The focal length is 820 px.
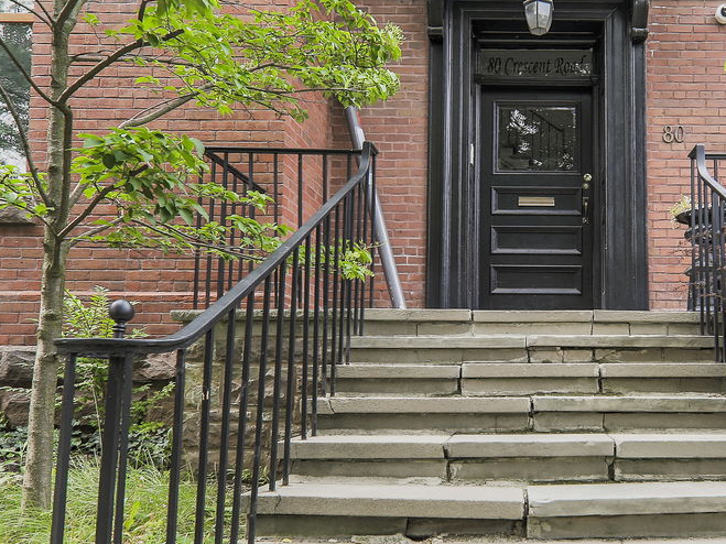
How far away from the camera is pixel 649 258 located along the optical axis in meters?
5.53

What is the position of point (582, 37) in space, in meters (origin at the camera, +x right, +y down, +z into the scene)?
(1.63, -1.75, 5.91)

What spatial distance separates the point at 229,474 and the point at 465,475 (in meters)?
1.13

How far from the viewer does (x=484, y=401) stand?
3.57 m

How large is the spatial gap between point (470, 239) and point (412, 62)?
1358 millimetres

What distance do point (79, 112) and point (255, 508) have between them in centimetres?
315

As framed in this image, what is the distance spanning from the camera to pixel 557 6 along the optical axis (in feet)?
19.0

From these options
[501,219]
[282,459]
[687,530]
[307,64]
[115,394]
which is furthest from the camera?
[501,219]

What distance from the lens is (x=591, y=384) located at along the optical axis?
3.71 metres

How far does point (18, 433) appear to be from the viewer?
16.6ft

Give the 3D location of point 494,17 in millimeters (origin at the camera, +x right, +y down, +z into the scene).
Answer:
(963, -1859, 5897)

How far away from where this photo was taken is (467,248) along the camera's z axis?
19.3ft

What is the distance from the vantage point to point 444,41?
233 inches

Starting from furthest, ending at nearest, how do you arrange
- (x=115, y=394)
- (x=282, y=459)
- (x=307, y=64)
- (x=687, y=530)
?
1. (x=307, y=64)
2. (x=282, y=459)
3. (x=687, y=530)
4. (x=115, y=394)

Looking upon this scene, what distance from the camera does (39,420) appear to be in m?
3.62

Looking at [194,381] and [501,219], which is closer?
[194,381]

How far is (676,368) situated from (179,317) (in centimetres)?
283

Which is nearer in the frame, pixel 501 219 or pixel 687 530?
pixel 687 530

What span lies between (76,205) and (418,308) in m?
2.08

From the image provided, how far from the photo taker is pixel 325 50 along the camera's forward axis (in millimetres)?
4007

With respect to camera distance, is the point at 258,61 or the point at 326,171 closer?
the point at 258,61

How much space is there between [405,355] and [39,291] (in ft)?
8.05

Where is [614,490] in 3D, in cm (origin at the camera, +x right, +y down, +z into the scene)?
(94, 82, 298)
